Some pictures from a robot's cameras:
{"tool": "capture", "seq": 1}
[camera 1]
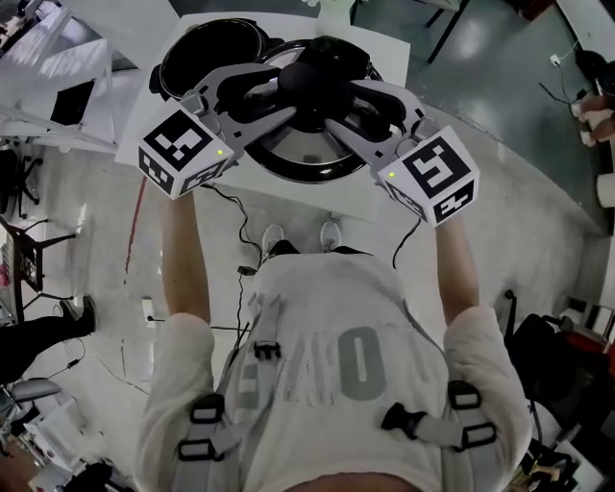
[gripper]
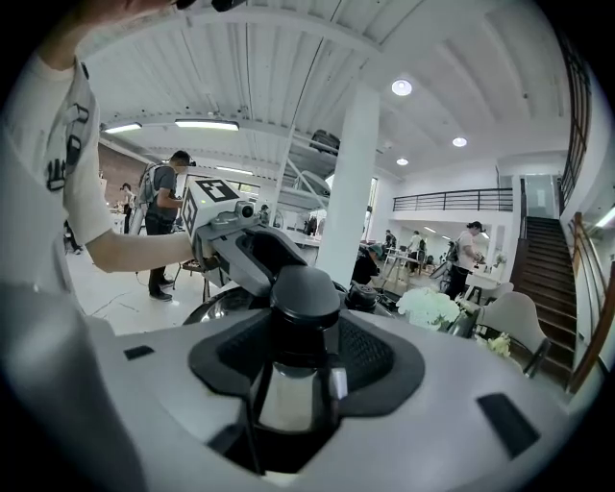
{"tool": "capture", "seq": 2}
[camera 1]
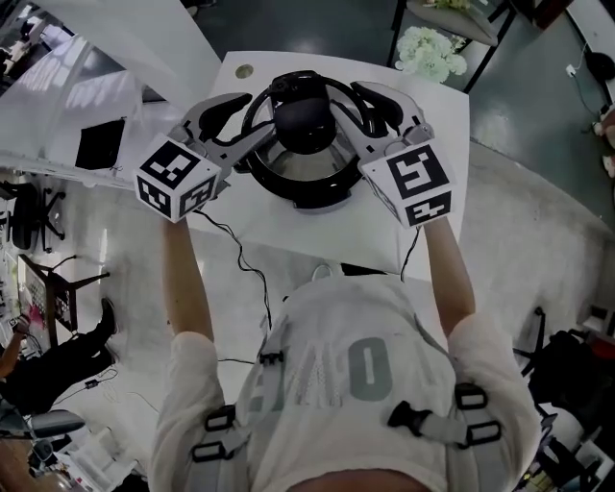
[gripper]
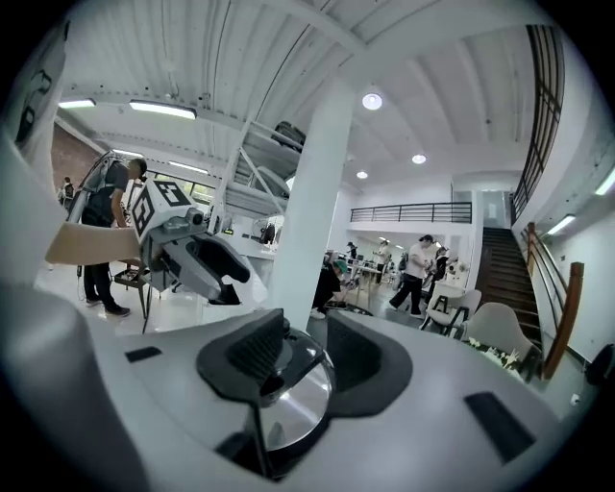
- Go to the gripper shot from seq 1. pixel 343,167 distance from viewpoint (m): 1.061
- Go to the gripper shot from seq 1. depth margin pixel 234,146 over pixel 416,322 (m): 3.030
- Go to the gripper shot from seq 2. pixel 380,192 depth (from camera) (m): 6.587
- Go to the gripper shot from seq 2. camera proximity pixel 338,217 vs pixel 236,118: pixel 236,118
